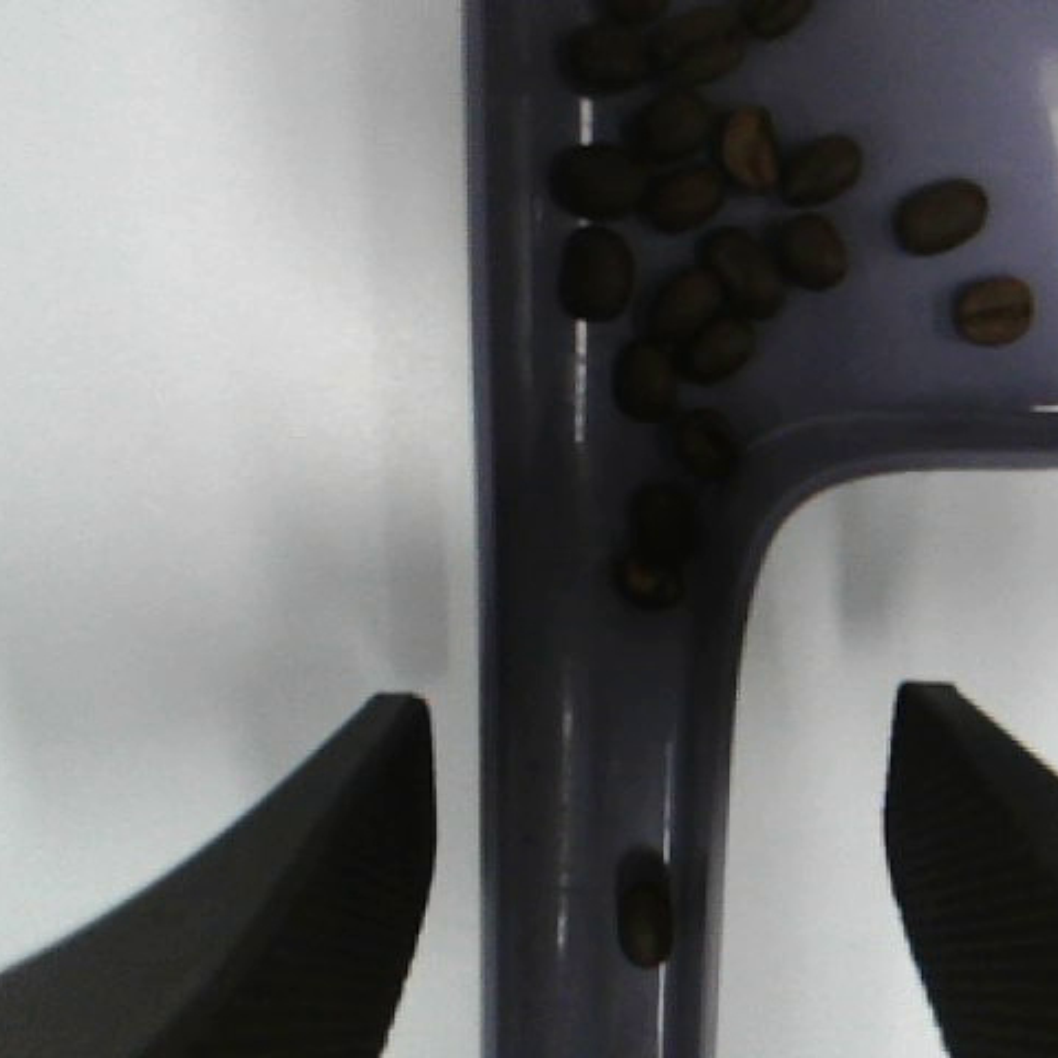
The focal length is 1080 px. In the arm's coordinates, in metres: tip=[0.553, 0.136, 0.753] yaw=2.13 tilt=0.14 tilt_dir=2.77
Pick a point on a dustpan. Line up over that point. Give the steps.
Dustpan: at (836, 375)
Going straight down, the gripper lands at: (628, 661)
Error right in the image ≈ 0.027 m
Error up in the image ≈ 0.038 m
Image right, in the arm's axes = (cos(yaw), sin(yaw)) = (cos(2.13), sin(2.13)) = (-0.531, 0.848)
Image up, in the arm's axes = (-sin(yaw), cos(yaw)) = (-0.848, -0.531)
Move = error right × image right + error up × image up = 0.027 × (-0.531, 0.848) + 0.038 × (-0.848, -0.531) = (-0.047, 0.003) m
Target = tip + move = (0.553, 0.136) + (-0.047, 0.003) = (0.506, 0.139) m
Distance to move = √((-0.047)² + 0.003²) = 0.047 m
Lined up already (within 0.02 m)? 0.047 ≥ 0.02, so no
